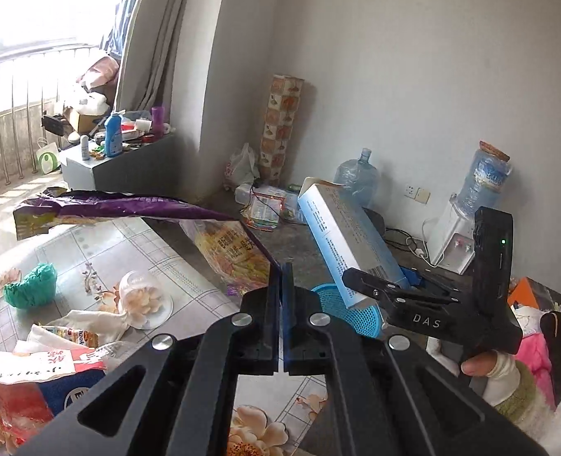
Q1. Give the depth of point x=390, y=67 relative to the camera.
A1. Close to 119.6 centimetres.

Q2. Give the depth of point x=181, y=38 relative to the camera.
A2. Close to 105.3 centimetres.

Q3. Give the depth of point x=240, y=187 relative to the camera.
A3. Close to 152.6 centimetres.

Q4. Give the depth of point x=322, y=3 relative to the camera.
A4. Close to 113.9 centimetres.

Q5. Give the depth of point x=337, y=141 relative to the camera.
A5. Close to 155.9 centimetres.

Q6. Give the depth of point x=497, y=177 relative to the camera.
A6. Close to 97.2 centimetres.

